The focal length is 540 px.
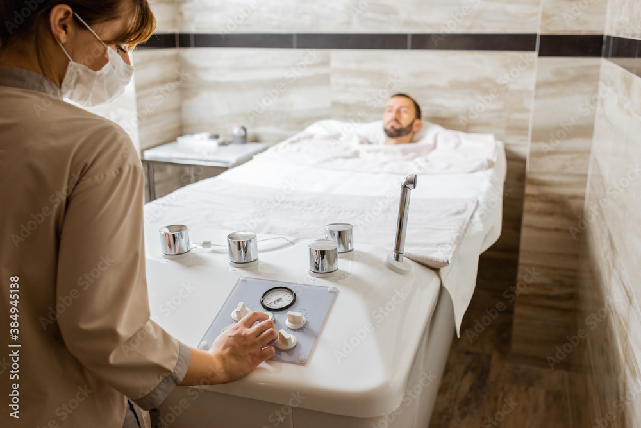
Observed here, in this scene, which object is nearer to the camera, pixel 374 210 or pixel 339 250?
pixel 339 250

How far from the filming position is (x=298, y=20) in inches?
113

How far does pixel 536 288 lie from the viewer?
2.41 meters

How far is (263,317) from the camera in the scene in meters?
1.01

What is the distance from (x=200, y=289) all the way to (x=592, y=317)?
133cm

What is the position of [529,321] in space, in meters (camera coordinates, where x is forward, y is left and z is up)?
(2.45, -0.94, -0.48)

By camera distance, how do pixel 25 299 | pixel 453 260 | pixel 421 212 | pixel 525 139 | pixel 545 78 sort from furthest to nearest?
pixel 525 139
pixel 545 78
pixel 421 212
pixel 453 260
pixel 25 299

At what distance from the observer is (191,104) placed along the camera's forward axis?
10.5ft

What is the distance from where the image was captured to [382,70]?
2.77m

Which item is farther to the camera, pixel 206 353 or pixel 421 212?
pixel 421 212

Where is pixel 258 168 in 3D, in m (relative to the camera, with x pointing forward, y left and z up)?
(2.12, 0.24, 0.18)

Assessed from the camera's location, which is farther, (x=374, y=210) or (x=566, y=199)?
(x=566, y=199)

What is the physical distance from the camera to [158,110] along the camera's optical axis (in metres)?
3.01

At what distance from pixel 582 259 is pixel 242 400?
5.67 ft

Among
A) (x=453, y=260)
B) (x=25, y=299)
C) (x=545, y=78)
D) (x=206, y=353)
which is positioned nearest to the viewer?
(x=25, y=299)

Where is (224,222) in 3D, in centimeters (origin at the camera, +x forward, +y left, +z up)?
(149, 26, -2)

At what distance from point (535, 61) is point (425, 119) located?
57cm

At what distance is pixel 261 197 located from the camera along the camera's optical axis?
1710mm

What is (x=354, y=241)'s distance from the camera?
4.48 feet

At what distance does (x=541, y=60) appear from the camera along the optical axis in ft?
7.13

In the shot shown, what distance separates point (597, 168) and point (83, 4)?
184 cm

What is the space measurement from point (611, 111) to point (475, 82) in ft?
3.12

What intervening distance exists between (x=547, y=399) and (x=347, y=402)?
1.57 m
